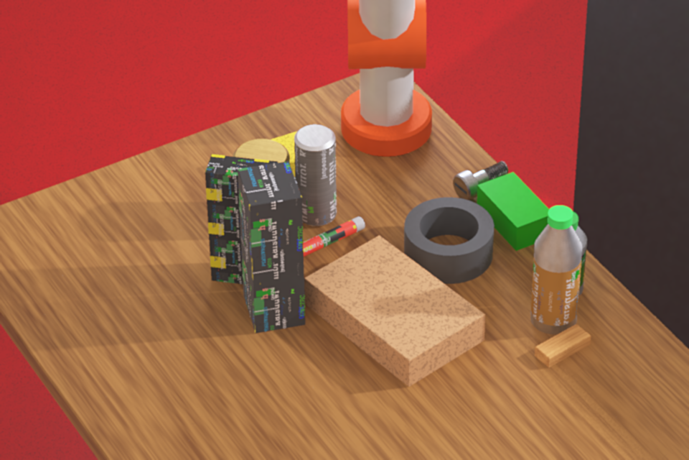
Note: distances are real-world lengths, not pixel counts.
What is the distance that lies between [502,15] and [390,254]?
1670mm

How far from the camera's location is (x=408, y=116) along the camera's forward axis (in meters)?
3.275

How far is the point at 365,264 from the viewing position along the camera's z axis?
3040mm

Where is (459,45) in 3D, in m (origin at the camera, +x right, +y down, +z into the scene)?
(0.218, -0.349, 4.572)

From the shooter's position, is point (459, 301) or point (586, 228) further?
point (586, 228)

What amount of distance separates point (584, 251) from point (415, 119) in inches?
14.83

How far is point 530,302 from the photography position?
3.048 m

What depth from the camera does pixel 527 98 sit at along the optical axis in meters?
4.445

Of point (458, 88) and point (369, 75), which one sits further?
point (458, 88)

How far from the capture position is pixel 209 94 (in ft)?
14.646

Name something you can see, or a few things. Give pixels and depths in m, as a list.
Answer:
- can (316, 174): 3.101 m

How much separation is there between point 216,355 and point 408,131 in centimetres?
46.8

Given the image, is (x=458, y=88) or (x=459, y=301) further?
(x=458, y=88)

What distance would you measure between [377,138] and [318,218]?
168 mm

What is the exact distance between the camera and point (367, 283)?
3.012 m

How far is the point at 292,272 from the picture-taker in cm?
295.8

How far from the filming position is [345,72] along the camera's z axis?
451.2 cm

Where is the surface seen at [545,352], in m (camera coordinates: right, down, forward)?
(0.247, 0.150, 2.956)
